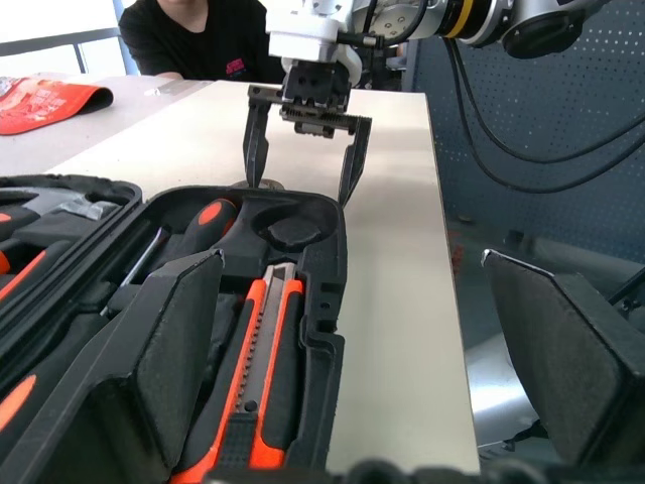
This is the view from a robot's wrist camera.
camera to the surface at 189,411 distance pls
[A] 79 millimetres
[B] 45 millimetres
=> [A]
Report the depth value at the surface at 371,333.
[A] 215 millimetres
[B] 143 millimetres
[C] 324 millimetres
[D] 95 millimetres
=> [A]
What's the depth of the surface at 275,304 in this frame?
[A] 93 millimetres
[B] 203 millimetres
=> [B]
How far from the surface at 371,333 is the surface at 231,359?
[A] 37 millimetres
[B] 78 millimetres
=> [B]
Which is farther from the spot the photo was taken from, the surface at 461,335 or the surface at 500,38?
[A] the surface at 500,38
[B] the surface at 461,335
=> [A]
